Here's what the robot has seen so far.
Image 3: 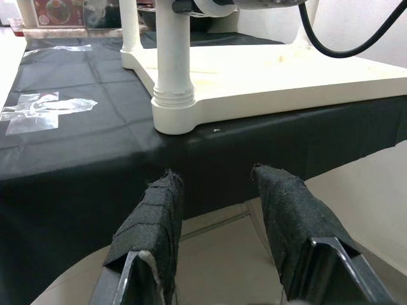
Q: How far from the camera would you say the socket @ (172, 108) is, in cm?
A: 30.2 cm
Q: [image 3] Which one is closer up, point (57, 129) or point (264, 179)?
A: point (264, 179)
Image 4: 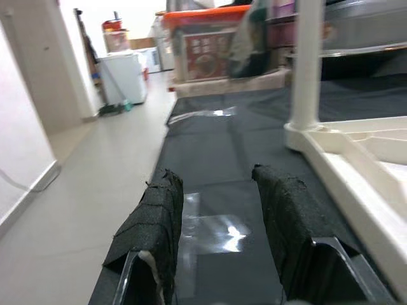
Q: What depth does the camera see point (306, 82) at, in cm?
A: 40.7 cm
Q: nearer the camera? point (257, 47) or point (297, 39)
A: point (297, 39)
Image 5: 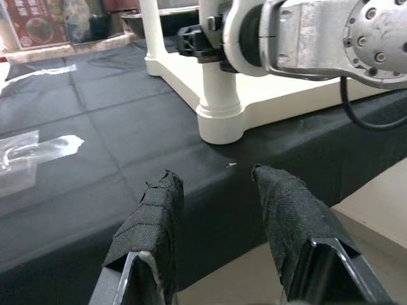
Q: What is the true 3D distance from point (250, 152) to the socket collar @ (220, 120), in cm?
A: 4.8 cm
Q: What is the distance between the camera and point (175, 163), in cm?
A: 28.4 cm
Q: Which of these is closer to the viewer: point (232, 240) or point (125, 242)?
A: point (125, 242)
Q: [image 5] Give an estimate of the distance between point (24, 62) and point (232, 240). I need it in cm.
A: 115.0 cm
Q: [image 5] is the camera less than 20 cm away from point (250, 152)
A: no
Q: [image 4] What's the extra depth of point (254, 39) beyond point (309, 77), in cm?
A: 77.7 cm
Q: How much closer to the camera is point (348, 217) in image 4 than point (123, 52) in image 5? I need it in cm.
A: 52.5 cm
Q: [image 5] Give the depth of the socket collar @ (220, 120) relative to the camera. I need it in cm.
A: 28.7 cm
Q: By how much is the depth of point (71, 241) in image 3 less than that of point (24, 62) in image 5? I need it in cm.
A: 75.7 cm
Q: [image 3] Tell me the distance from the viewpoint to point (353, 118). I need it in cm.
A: 40.9 cm
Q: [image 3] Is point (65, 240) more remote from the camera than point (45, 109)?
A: no
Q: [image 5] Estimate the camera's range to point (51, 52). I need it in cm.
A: 107.6 cm
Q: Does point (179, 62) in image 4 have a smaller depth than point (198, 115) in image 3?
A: no
